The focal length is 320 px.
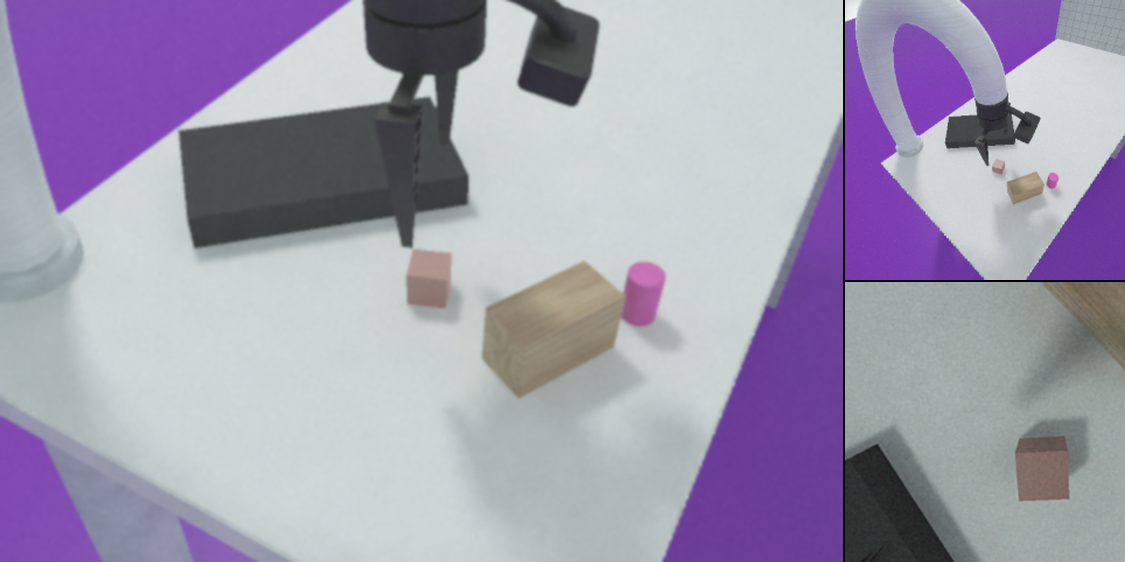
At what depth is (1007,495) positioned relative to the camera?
0.22 metres

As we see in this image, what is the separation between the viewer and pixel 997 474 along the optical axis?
8.57 inches

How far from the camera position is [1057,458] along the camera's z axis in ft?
0.58

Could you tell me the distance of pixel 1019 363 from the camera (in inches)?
7.78

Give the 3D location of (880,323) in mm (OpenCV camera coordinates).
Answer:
(-63, -60, 209)

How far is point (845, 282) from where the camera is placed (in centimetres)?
20.7

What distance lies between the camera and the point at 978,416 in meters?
0.21

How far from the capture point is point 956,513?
23.0 centimetres

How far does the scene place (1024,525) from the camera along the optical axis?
8.78 inches

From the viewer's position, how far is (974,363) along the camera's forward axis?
0.20 metres
